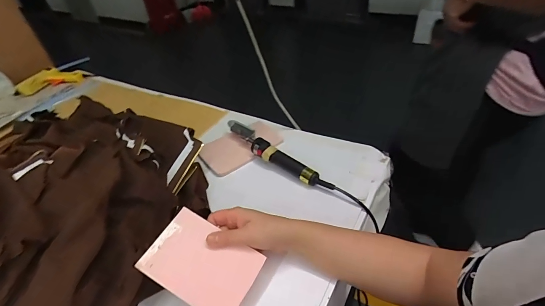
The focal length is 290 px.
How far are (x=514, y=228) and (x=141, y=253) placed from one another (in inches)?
48.88

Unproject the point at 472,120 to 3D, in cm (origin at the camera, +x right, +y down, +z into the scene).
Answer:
(58.7, -9.6, 85.7)

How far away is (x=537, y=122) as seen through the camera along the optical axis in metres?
0.826

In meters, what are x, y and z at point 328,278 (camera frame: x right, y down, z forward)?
(0.084, 0.188, 0.438)

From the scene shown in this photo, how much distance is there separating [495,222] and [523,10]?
805 millimetres

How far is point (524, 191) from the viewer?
38.71 inches

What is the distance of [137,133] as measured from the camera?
0.609 m

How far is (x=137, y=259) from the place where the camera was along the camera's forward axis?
403 mm

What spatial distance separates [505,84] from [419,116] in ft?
0.915

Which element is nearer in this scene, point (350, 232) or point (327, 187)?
point (350, 232)

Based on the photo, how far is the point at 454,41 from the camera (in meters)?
0.682

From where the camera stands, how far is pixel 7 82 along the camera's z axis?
994 millimetres

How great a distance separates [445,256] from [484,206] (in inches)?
33.30

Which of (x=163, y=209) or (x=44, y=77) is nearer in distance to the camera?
(x=163, y=209)

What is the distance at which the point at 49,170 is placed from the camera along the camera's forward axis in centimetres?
40.5

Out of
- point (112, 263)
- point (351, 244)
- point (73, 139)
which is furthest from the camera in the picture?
point (73, 139)

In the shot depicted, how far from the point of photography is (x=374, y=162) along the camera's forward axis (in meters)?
0.627

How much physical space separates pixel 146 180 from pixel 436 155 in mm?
910

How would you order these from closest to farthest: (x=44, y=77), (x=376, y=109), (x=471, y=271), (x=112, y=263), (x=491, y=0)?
(x=471, y=271) → (x=112, y=263) → (x=491, y=0) → (x=376, y=109) → (x=44, y=77)

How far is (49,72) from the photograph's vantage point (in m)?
1.072

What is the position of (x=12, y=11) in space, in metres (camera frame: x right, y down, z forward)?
(-0.876, -0.476, 0.983)

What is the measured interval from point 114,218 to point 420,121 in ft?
2.807

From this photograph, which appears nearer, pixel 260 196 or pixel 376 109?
pixel 260 196
